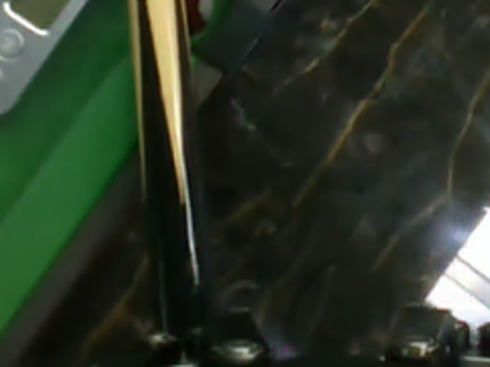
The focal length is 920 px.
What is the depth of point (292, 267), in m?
0.36
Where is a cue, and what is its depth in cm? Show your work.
Location: (158, 15)
Edge pixels: (131, 24), (184, 20)
Size in the image = sqrt((184 - 131)^2 + (24 - 20)^2) = 53 px
Actual size ≈ 1.5 cm
Distance = focal length * actual size / size in the image = 920 * 1.5 / 53 = 26.0 cm
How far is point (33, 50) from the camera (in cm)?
28.8
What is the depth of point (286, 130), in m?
0.36
